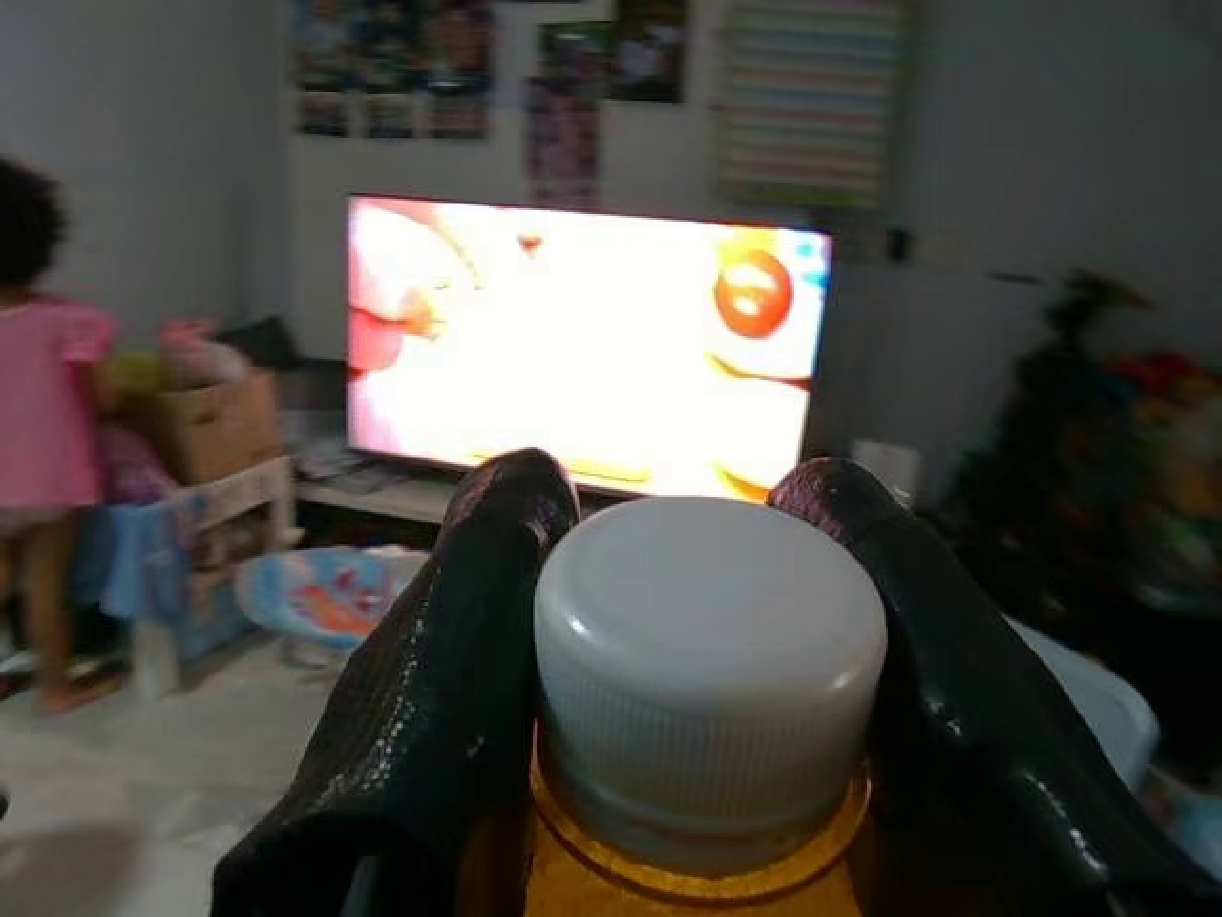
How far away from the viewer does the white cap sit?
A: 60 millimetres B: 93 millimetres

A

Would a ruler show the white cap as wider than 50 millimetres?
A: Yes B: No

B

